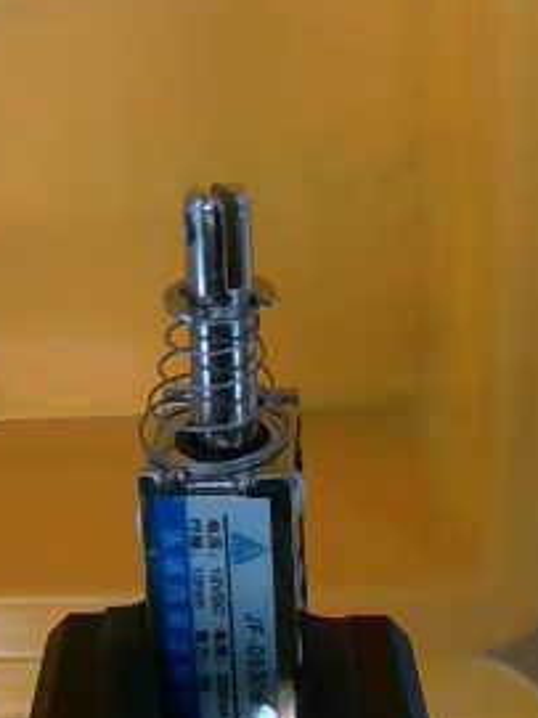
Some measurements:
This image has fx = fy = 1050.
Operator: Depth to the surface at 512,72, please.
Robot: Approx. 0.172 m
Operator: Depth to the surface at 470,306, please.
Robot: Approx. 0.215 m
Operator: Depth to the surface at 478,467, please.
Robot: Approx. 0.215 m
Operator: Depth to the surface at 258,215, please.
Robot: Approx. 0.250 m
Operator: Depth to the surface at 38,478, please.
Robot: Approx. 0.253 m
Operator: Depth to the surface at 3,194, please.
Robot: Approx. 0.248 m
